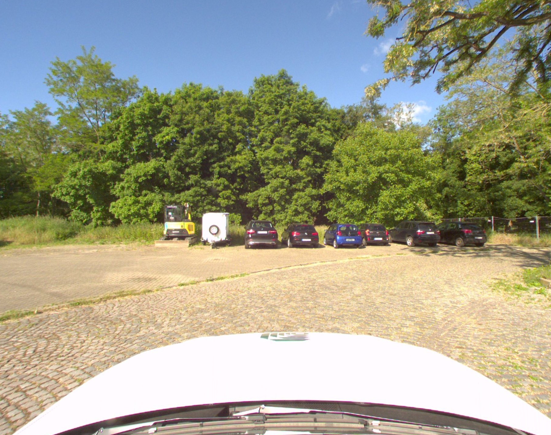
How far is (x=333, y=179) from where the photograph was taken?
93.5 ft

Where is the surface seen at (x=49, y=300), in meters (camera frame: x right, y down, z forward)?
(-4.58, 1.66, 6.05)

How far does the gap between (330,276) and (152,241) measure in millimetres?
15596

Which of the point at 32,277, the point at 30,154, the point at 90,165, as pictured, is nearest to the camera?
the point at 32,277

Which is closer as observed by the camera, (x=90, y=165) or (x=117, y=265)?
(x=117, y=265)

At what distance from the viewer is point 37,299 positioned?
615 cm

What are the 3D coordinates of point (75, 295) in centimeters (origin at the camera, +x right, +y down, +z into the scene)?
(-432, 166, 646)

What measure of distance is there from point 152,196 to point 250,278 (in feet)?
74.2

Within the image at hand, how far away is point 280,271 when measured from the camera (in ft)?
30.6

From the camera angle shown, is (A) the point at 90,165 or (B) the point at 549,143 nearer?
(B) the point at 549,143

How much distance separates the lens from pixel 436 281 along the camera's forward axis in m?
7.60

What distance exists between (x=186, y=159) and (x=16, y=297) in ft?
74.5

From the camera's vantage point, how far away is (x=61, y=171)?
32647 mm

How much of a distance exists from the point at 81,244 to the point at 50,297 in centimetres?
1477

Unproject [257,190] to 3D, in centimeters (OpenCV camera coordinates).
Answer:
(-202, -312, 3437)

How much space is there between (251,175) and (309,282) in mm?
28830

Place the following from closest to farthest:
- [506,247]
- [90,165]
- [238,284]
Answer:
[238,284] → [506,247] → [90,165]

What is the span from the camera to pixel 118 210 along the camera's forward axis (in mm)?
25656

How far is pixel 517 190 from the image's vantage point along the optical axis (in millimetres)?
36283

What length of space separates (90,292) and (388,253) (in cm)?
1307

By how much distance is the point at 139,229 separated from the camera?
2092 cm

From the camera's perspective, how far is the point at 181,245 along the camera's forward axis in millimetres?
17661

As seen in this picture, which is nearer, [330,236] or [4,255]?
[4,255]
